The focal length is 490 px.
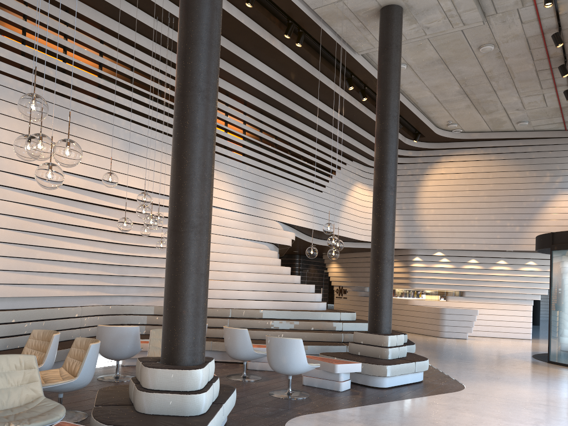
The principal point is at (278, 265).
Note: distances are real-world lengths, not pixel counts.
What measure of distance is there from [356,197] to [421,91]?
4016 mm

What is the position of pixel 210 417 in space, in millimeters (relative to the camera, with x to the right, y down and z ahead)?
(-534, 1194, 3854)

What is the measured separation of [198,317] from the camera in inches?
162

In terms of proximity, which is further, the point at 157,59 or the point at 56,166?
the point at 157,59

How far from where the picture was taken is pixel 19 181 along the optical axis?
644 centimetres

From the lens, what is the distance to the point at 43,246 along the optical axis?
23.2 ft

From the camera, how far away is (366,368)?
698 centimetres

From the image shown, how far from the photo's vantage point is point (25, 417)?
3.63 m

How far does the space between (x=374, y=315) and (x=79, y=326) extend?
188 inches

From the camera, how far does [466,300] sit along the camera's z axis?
625 inches

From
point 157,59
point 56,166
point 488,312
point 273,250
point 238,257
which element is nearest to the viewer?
point 56,166

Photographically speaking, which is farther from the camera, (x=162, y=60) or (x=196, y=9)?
(x=162, y=60)

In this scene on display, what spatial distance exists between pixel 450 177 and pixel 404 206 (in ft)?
5.30

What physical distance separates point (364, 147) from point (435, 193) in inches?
110

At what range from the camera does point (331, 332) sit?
9.22 metres

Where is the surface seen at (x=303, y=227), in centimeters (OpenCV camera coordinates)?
(64, -99, 1243)

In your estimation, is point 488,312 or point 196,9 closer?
point 196,9

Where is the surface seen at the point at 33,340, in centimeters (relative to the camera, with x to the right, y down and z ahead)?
(-286, 87, 572)

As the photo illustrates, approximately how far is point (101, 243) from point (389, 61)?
5497mm

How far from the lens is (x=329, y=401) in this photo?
607 cm

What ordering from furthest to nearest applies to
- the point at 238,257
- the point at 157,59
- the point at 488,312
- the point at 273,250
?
the point at 488,312
the point at 273,250
the point at 238,257
the point at 157,59

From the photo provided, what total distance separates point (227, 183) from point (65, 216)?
11.7ft

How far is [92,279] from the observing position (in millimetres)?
8074
